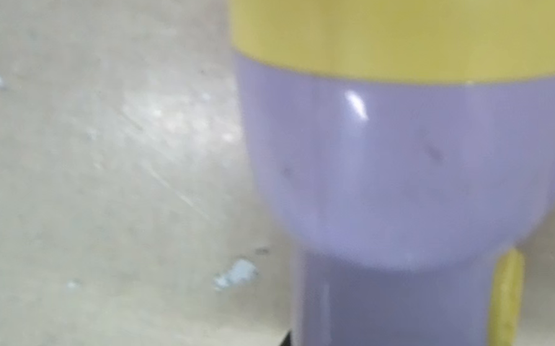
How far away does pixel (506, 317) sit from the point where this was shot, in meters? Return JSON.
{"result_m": 0.071}
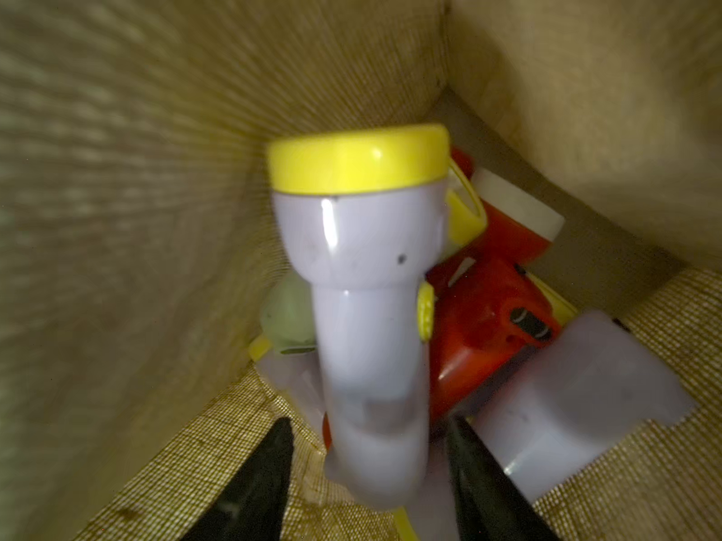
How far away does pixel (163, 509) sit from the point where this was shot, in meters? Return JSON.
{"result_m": 0.137}
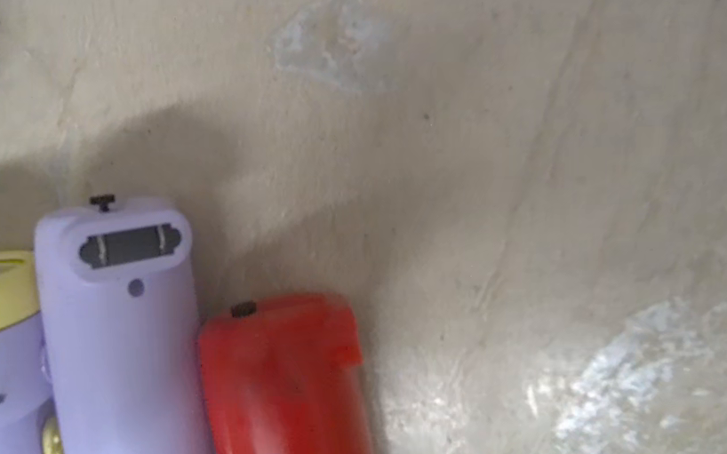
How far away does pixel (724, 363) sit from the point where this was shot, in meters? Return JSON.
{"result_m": 0.156}
